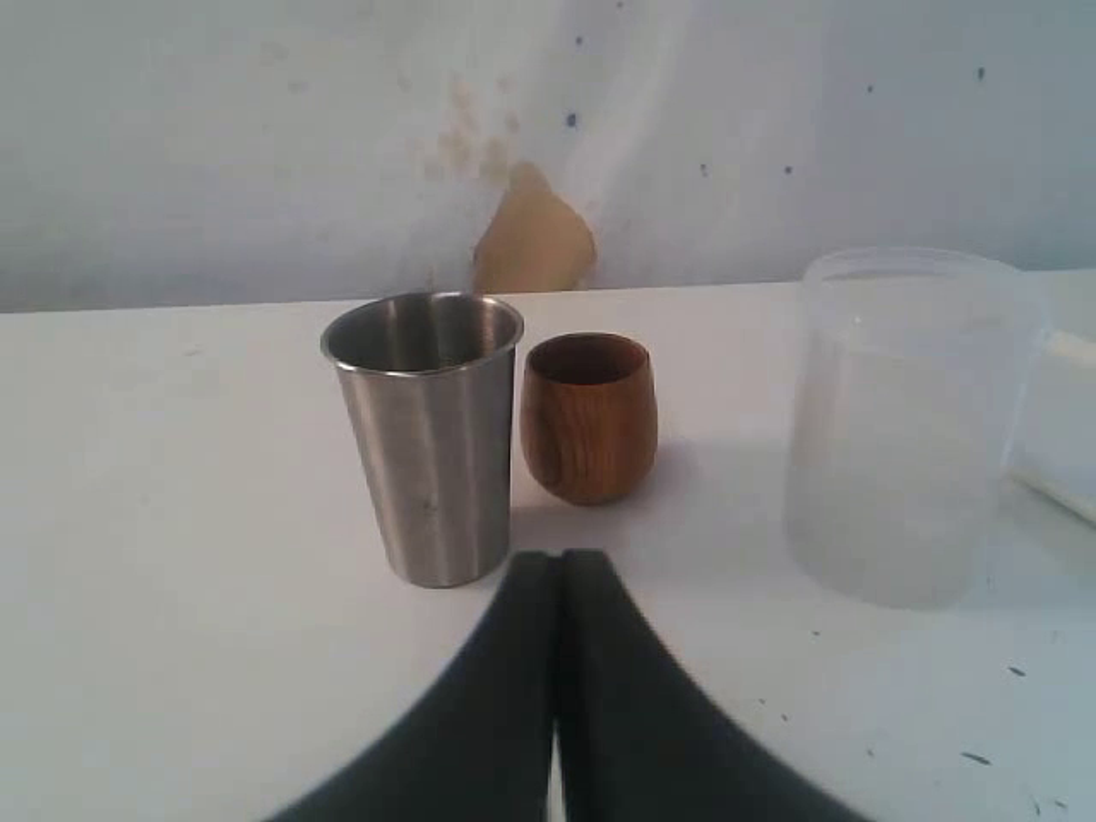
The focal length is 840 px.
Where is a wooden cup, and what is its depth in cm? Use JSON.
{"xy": [588, 401], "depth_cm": 42.4}
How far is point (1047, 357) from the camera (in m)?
0.599
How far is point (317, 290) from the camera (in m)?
0.757
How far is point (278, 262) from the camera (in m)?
0.742
